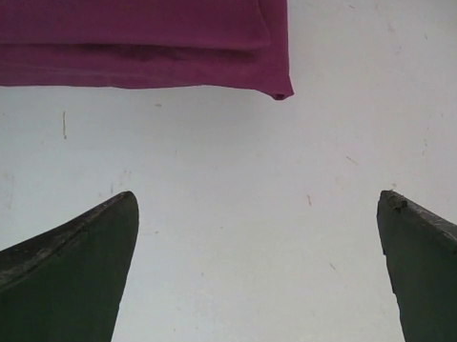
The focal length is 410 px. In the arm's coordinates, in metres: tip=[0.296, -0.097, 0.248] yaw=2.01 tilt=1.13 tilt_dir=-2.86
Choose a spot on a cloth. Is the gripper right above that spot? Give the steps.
Cloth: at (132, 5)
Going straight down, the gripper lands at: (177, 226)
Error right in the picture ≈ -0.051 m
Error up in the picture ≈ 0.163 m
Picture right, in the arm's axes = (cos(yaw), sin(yaw)) = (cos(2.01), sin(2.01)) = (-0.425, 0.905)
Picture up, in the arm's axes = (-sin(yaw), cos(yaw)) = (-0.905, -0.425)
Move = error right · picture right + error up · picture up = -0.051 · (-0.425, 0.905) + 0.163 · (-0.905, -0.425) = (-0.126, -0.115) m
Target = tip + move = (0.296, -0.097) + (-0.126, -0.115) = (0.170, -0.212) m
Distance to move = √((-0.126)² + (-0.115)²) = 0.171 m
Lined up (within 0.02 m)? 0.171 ≥ 0.02, so no
